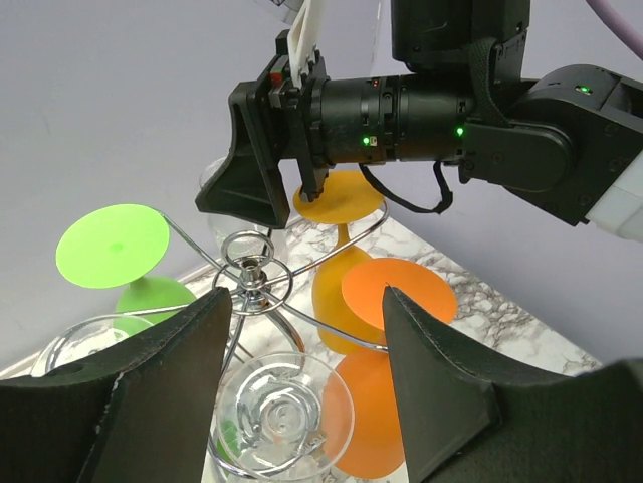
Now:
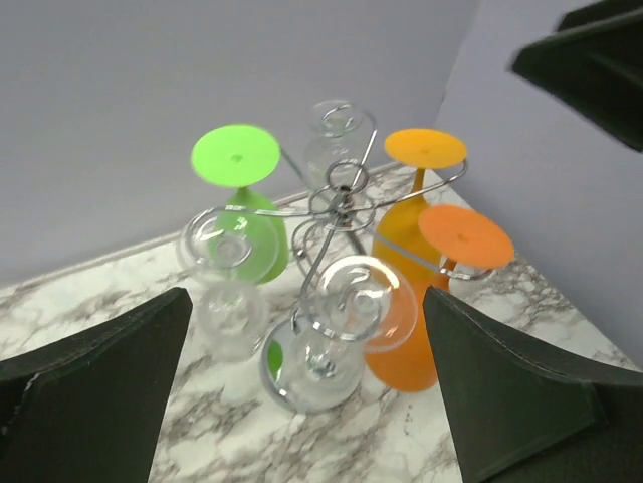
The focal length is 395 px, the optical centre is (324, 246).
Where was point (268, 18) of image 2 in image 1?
[153, 78]
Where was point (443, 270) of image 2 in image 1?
[381, 343]
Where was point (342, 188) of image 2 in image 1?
[245, 264]
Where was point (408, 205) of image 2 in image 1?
[338, 259]
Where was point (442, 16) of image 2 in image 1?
[343, 52]
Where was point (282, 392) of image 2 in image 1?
out of view
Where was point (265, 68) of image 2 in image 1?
[162, 131]
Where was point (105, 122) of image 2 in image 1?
out of view
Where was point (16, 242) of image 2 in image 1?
out of view
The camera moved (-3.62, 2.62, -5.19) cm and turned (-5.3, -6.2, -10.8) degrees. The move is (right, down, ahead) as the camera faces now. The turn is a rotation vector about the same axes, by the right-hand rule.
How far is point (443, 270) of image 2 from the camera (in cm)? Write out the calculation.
Match in image 1: (381, 343)
Lens distortion: small
With the camera's turn undone = (381, 343) rotated by (5.3, 6.2, 10.8) degrees = (408, 320)
Parallax in y = 320 - 270 = 50 px
Pixels from centre = 320 - 246 = 74 px
Depth = (focal length × move down - pixels from centre × move ahead) / parallax = (395 × 2.62 - 74 × (-5.19)) / 50 = (1034.9 - (-384.06)) / 50 = 1418.96 / 50 = 28.4 cm
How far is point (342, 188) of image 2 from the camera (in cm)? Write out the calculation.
Match in image 1: (245, 264)
Lens distortion: small
With the camera's turn undone = (245, 264) rotated by (5.3, 6.2, 10.8) degrees = (290, 217)
Parallax in x = 290 - 342 = -52 px
Pixels from centre = 290 - 324 = -34 px
Depth = (focal length × move right - pixels from centre × move ahead) / parallax = (395 × (-3.62) - (-34) × (-5.19)) / (-52) = (-1429.9 - 176.46) / (-52) = -1606.36 / (-52) = 30.9 cm
